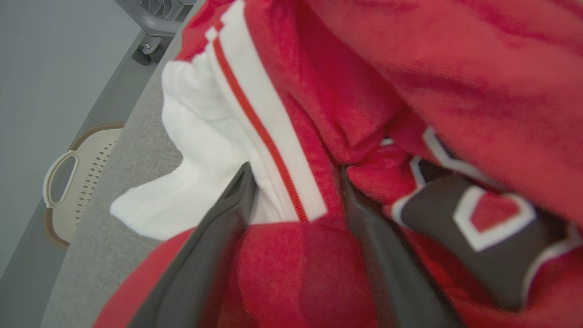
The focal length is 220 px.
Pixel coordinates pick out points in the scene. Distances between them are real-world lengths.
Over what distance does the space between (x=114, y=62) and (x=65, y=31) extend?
0.12 meters

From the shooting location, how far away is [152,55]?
691mm

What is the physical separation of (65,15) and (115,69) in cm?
15.7

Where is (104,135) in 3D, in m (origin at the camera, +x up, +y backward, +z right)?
(0.047, -0.492, -0.424)

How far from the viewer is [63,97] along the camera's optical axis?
51.5cm

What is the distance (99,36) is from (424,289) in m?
0.81

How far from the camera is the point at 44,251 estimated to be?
1.649 ft

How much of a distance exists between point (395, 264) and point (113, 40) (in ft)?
2.68

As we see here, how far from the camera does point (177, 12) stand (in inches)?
27.35

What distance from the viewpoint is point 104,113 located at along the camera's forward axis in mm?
617

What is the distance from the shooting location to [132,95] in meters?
0.66

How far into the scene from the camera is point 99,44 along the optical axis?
0.56 meters

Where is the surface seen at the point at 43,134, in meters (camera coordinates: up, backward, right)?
(0.053, -0.488, -0.575)

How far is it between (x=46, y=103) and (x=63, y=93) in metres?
0.04

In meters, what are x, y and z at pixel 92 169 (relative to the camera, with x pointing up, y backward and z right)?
(-0.029, -0.487, -0.448)

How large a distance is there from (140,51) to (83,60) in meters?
0.16

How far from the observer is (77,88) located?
0.54m

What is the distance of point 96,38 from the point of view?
0.55 metres
